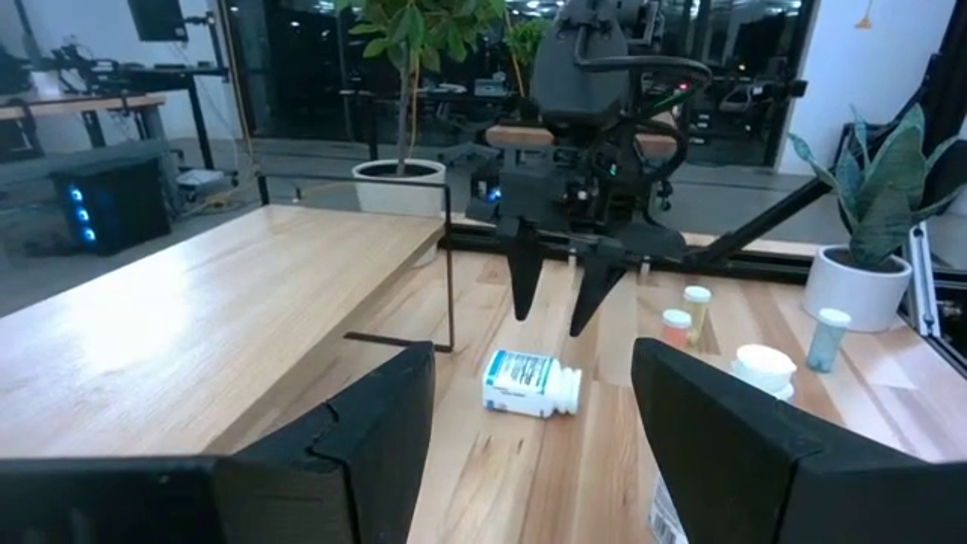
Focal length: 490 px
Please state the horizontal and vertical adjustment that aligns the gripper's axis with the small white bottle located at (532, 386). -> 2.7 centimeters right / 17.6 centimeters down
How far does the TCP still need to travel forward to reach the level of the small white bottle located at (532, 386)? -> ~26.8 centimeters
